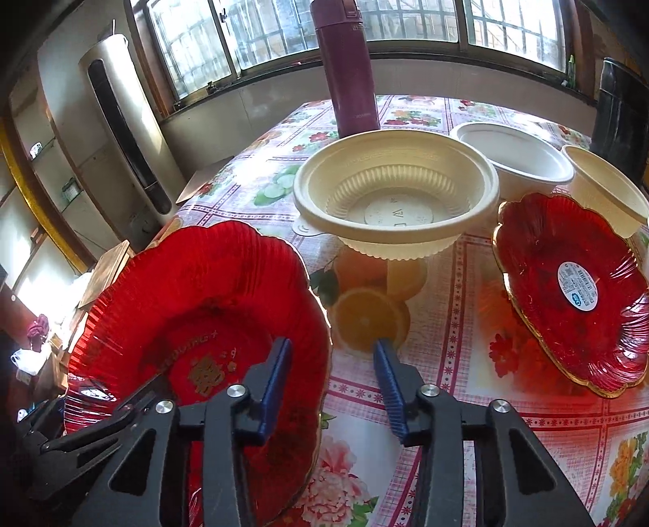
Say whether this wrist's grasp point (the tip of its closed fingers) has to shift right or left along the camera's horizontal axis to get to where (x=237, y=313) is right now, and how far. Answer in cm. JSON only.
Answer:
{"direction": "left", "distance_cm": 6.4}

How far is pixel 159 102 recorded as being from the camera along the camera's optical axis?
1.13m

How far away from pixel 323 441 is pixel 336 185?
0.605 feet

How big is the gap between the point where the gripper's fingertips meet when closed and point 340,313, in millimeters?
24

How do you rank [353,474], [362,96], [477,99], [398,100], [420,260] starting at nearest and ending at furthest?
[353,474]
[420,260]
[362,96]
[398,100]
[477,99]

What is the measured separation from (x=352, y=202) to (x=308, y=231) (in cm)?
4.5

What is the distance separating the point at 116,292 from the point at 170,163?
172.8 cm

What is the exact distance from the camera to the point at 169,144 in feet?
4.59

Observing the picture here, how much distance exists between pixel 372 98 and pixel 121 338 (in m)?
0.39

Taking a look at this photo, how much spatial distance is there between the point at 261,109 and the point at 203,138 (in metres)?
0.52

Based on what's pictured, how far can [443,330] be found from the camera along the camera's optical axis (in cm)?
12.7

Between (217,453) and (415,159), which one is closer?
(217,453)

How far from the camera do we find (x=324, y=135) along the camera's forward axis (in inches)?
13.46

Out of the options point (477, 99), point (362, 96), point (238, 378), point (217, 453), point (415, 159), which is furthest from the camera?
point (477, 99)

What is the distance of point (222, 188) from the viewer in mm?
280

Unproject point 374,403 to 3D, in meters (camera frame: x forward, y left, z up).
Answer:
(0.112, -0.021, -0.061)

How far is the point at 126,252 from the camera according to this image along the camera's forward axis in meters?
0.90

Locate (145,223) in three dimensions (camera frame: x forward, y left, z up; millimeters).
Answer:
(1582, 1514, 450)

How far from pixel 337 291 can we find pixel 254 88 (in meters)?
1.43

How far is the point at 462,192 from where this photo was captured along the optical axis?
0.17 metres

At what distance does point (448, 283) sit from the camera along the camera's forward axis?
14.5 centimetres

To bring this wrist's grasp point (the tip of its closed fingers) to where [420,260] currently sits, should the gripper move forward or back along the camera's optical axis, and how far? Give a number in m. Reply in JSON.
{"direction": "forward", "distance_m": 0.031}

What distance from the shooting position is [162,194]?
1374mm

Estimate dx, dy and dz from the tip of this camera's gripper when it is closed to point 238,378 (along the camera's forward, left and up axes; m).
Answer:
(0.003, 0.056, -0.022)

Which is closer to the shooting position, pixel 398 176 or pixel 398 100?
pixel 398 176

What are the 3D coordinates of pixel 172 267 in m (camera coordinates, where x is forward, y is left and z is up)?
(0.159, 0.118, 0.009)

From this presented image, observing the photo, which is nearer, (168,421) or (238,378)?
(168,421)
